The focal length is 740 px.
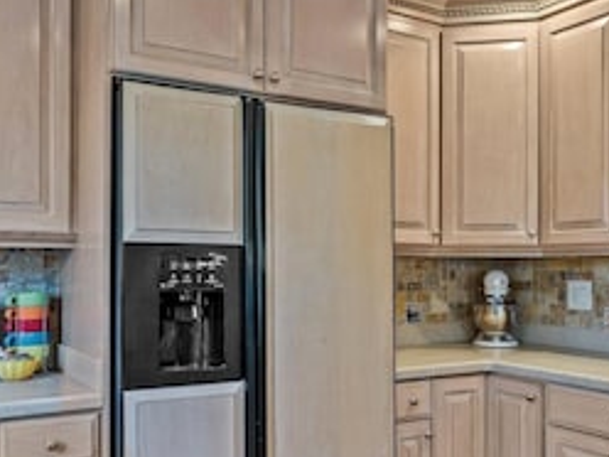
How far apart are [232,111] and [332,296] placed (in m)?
0.66

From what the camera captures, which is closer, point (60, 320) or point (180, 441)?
point (180, 441)

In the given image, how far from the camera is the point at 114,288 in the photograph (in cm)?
208

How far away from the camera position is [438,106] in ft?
10.2

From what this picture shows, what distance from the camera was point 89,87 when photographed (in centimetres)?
226

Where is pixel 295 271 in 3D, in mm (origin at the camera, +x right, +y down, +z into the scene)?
(-22, 138, 2324)

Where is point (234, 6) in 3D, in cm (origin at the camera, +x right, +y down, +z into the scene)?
(-21, -67, 230)

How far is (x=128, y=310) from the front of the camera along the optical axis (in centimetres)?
208

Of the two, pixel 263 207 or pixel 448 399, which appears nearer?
pixel 263 207

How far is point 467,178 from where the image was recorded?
10.1ft

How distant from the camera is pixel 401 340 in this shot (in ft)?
10.9

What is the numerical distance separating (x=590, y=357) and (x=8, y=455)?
7.05ft

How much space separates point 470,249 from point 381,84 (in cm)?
89

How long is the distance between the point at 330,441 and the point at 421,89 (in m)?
1.50

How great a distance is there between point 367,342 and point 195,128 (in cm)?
88

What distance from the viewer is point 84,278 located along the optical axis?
7.52ft

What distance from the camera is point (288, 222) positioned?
2314mm

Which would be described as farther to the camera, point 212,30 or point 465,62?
point 465,62

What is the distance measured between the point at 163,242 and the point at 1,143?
1.96 feet

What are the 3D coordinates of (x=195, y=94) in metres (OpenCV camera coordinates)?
(-0.31, -0.39, 2.20)

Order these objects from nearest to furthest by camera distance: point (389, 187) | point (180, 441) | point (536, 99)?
point (180, 441) < point (389, 187) < point (536, 99)

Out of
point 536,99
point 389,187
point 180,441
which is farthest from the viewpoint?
point 536,99

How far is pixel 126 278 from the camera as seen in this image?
82.0 inches
